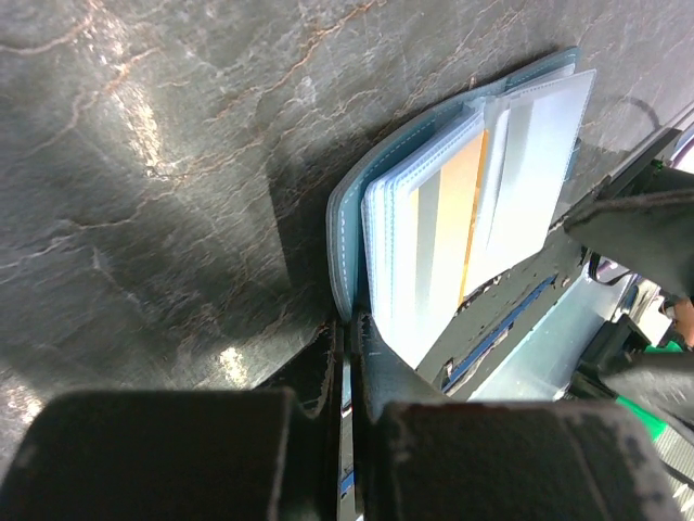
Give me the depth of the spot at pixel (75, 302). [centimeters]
Approximately 8.5 cm.

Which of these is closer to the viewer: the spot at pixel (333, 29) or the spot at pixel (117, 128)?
The spot at pixel (117, 128).

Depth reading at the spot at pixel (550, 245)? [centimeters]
Approximately 30.7 cm.

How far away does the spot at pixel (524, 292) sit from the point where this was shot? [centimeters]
Approximately 31.6 cm.

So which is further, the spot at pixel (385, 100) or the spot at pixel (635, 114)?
The spot at pixel (635, 114).

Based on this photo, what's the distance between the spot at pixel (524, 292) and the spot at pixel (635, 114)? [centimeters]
Approximately 16.2 cm.

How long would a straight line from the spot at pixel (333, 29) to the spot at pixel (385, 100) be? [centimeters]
Approximately 2.8 cm.

